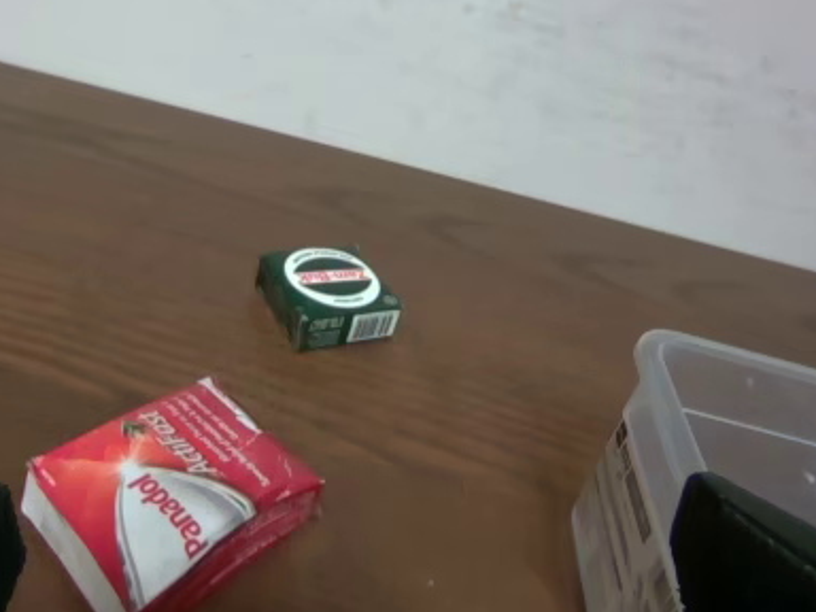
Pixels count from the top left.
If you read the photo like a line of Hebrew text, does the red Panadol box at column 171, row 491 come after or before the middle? after
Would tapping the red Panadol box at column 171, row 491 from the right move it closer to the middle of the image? no
